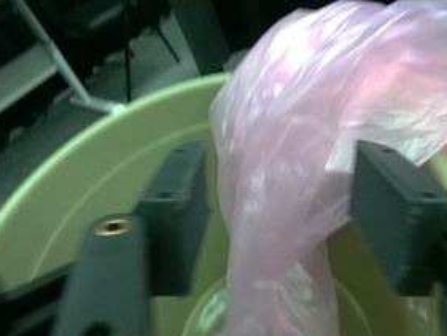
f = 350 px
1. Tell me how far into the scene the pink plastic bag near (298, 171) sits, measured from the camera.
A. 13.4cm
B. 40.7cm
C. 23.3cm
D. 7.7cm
A
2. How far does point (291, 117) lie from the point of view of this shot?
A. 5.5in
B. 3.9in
A
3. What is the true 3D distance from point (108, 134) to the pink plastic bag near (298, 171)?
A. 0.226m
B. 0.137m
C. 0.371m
B
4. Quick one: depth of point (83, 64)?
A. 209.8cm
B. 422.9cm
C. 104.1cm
A
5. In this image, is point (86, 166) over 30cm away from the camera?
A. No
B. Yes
A
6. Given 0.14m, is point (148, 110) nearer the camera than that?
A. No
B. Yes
A
